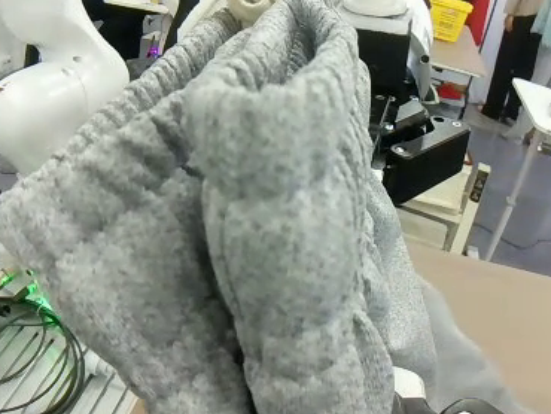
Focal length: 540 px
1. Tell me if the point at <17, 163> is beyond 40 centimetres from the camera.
yes
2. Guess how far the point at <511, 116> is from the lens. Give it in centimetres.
approximately 410.7 centimetres
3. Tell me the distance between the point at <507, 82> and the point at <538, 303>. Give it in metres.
approximately 3.664 metres
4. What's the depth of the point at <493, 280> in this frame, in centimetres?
approximately 83.3 centimetres
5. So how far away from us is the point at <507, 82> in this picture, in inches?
approximately 156.0 inches
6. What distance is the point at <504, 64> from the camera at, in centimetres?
approximately 390.9 centimetres
